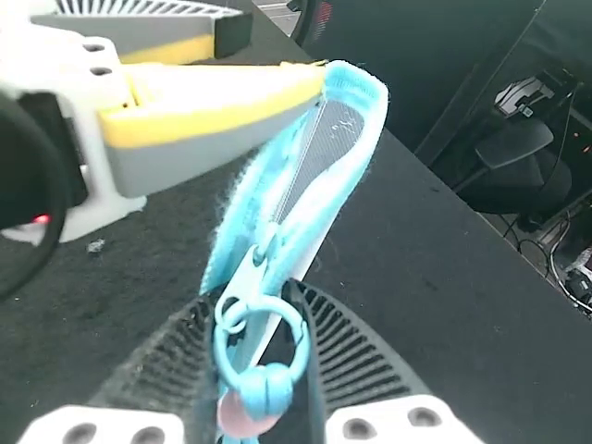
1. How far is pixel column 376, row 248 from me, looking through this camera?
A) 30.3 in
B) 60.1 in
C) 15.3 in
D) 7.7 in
C
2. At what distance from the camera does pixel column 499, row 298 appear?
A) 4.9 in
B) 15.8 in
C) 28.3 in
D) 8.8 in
B
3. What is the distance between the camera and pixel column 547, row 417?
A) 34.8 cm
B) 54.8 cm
A
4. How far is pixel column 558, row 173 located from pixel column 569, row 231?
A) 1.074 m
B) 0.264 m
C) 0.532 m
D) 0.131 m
C
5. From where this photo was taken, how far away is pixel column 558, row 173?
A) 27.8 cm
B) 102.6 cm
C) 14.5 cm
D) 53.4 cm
B
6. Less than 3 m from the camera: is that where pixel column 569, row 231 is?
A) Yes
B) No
A
